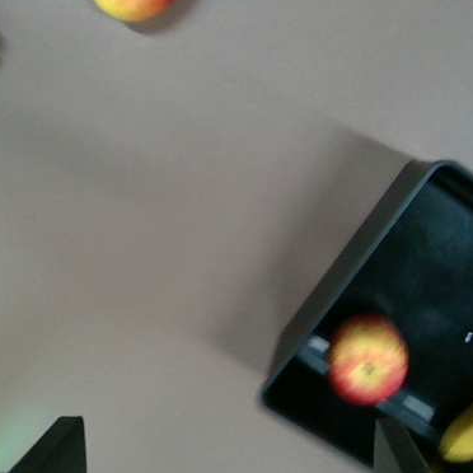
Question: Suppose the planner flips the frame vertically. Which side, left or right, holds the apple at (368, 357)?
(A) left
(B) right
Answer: (B) right

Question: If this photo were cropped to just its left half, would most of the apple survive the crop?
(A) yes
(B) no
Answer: (B) no

